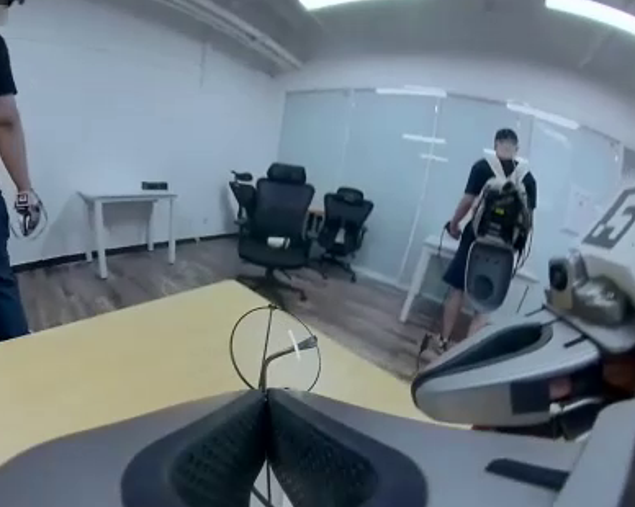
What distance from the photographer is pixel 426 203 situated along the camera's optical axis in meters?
3.279

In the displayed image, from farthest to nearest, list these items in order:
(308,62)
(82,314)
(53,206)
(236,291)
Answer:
(308,62), (53,206), (82,314), (236,291)

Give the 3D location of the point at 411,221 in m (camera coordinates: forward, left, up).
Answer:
(3.390, -1.282, 0.434)

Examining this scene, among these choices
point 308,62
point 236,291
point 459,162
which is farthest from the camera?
point 308,62

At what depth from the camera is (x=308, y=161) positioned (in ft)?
13.151

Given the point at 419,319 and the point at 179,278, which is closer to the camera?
the point at 179,278

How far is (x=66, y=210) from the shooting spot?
1759 millimetres

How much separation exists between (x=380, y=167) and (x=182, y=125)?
275.9 cm

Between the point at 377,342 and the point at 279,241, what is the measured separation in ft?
4.075

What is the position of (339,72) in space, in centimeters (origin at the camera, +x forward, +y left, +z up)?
(355.6, -45.7, 285.9)

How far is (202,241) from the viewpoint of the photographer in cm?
357.2

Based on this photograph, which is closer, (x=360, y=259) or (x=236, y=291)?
(x=236, y=291)

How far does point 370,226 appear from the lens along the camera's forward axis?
366.1 cm

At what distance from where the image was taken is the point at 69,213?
1801 millimetres

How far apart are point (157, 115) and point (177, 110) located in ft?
0.961

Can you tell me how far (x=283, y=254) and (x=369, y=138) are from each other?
2.433 m

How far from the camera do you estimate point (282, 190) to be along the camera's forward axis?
2.357 metres

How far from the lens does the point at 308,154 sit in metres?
3.995

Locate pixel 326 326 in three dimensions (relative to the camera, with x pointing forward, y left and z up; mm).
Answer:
(2107, -89, -625)

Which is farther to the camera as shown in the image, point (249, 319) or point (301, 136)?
point (301, 136)

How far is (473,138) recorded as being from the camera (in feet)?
9.523

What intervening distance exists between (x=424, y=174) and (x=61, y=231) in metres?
4.412

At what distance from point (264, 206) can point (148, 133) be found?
1.790 metres
